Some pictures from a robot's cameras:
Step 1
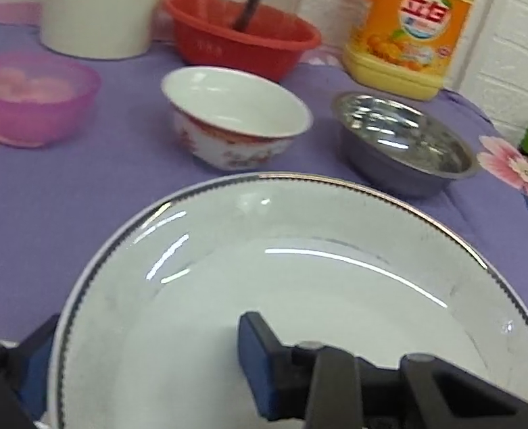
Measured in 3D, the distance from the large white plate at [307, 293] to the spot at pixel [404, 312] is 4.1 centimetres.
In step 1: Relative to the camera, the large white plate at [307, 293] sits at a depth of 17.6 centimetres.
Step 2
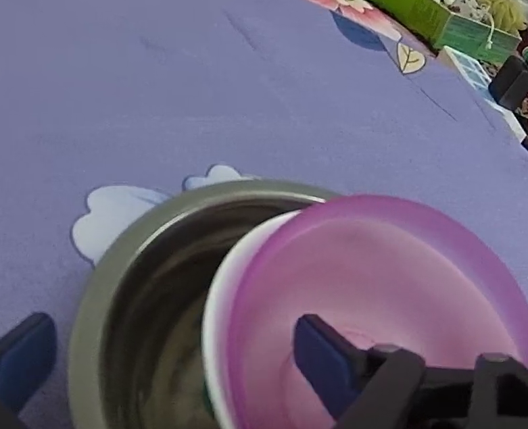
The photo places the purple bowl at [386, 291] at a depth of 16.2 centimetres.
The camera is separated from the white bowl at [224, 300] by 12.3 centimetres.
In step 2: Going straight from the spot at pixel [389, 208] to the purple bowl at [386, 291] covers 2.9 centimetres.
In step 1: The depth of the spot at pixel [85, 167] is 33.6 centimetres.
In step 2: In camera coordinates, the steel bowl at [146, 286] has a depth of 14.2 centimetres.
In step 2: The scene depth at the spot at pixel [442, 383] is 9.2 centimetres.
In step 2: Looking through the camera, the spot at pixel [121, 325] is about 12.9 centimetres away.
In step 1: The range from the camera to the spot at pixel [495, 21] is 73.4 centimetres.
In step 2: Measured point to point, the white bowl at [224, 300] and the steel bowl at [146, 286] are 3.1 centimetres apart.
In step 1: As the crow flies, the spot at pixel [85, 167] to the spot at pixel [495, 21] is 71.1 centimetres.
